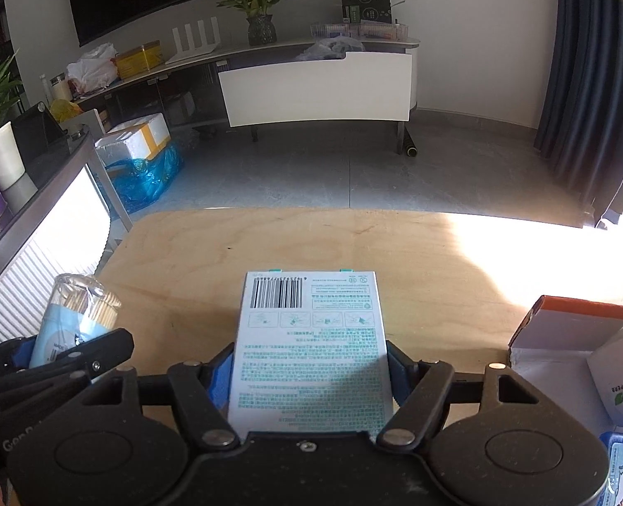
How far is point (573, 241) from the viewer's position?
0.673 feet

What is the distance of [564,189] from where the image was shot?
2.975 feet

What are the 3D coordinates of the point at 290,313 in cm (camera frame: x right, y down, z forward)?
(-0.9, 2.5, 12.6)

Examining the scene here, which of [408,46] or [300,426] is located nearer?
[300,426]

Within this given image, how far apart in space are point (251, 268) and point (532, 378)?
197 millimetres

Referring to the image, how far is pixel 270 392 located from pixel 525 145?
5.185ft

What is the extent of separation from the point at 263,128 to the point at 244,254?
1268 millimetres

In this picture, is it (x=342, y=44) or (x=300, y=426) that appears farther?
(x=342, y=44)

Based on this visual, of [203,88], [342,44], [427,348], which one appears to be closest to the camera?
[427,348]

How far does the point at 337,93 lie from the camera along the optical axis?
0.84 m

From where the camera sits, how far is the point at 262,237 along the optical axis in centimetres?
23.7

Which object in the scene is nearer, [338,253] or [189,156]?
[338,253]

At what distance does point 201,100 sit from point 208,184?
0.47 metres

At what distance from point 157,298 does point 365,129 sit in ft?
4.07

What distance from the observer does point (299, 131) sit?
1281 millimetres

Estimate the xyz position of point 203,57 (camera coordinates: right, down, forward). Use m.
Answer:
(-0.397, -0.738, 0.933)

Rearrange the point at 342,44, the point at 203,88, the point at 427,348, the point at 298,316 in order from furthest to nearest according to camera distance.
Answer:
the point at 203,88
the point at 342,44
the point at 427,348
the point at 298,316

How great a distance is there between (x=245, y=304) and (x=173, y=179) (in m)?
1.13

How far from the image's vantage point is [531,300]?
0.17 metres

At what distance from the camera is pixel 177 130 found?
3.705 feet

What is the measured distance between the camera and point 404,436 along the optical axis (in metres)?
0.06

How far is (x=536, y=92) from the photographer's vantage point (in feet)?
3.26

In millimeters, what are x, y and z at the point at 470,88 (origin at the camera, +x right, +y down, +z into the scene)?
(702, -746, 1102)
